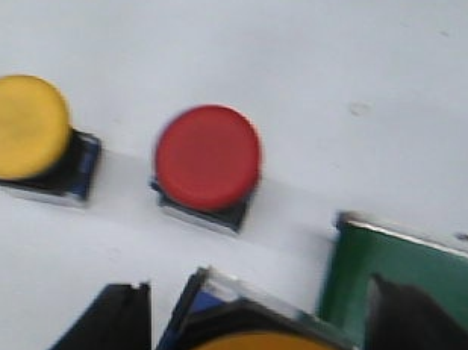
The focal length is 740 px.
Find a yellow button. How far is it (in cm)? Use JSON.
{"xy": [14, 132], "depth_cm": 26.0}
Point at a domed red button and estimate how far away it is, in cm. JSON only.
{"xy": [209, 150], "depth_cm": 26.1}
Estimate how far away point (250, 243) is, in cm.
32.8
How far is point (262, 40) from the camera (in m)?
0.35
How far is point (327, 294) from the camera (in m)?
0.26
